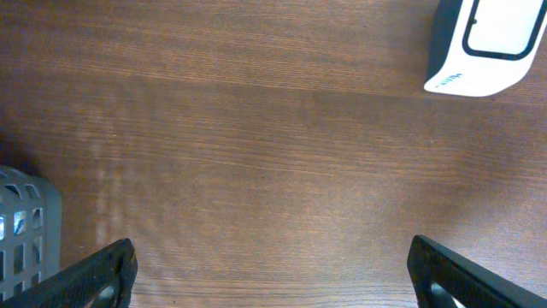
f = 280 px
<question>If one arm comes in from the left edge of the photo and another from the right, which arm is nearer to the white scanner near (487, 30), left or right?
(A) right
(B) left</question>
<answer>A</answer>
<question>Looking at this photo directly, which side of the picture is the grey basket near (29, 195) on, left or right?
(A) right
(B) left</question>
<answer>B</answer>
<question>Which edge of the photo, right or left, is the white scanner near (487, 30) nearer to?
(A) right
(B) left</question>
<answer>A</answer>
